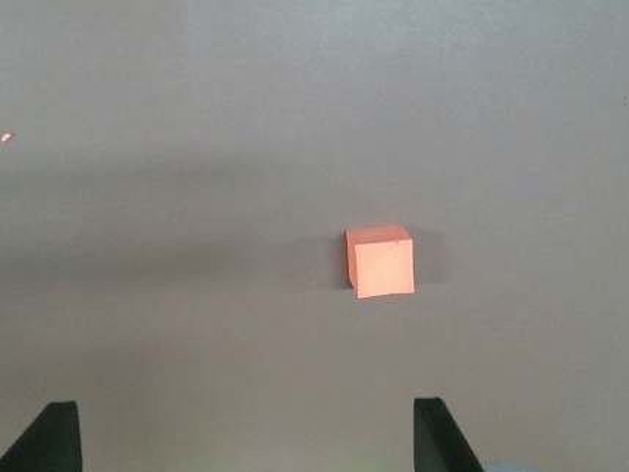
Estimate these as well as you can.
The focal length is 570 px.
pixel (612, 227) observed depth: 66.0 centimetres.
lens-to-pixel (276, 175) distance: 62.4 centimetres.
depth to pixel (414, 74): 59.8 centimetres.
d(pixel (276, 175), pixel (192, 62)): 15.0 centimetres.
relative depth pixel (566, 417) wrt pixel (129, 57): 15.6 centimetres.
